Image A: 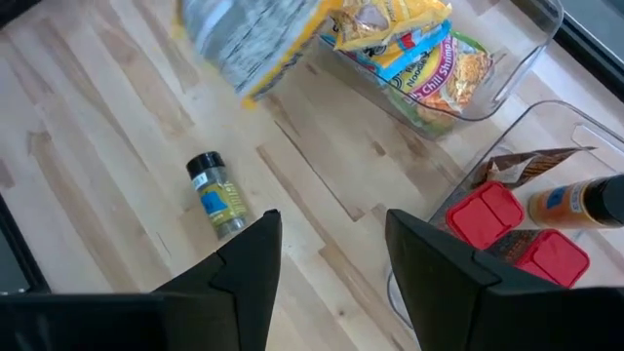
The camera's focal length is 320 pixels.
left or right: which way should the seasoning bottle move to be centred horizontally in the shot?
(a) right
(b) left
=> (b) left
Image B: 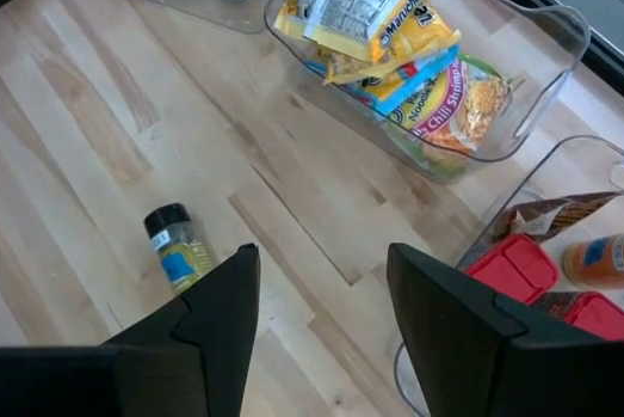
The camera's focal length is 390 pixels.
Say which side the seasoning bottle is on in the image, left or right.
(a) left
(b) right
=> (a) left
